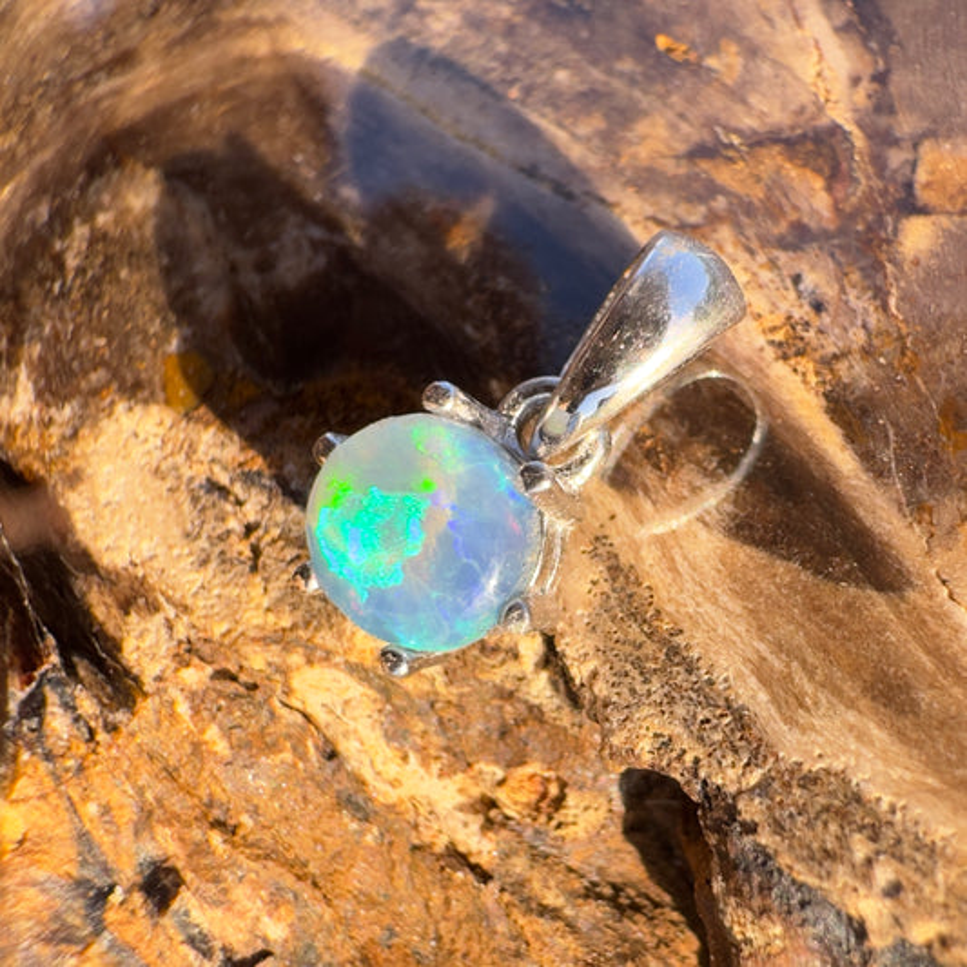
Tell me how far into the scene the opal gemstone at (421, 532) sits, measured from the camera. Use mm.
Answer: That's 37 mm.
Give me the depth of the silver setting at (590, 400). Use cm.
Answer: Somewhere near 4 cm.
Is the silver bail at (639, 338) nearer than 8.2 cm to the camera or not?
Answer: yep
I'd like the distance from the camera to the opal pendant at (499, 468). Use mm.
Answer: About 37 mm from the camera.
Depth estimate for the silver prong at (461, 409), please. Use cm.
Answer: Somewhere near 4 cm.
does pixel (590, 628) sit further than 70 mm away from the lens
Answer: nope
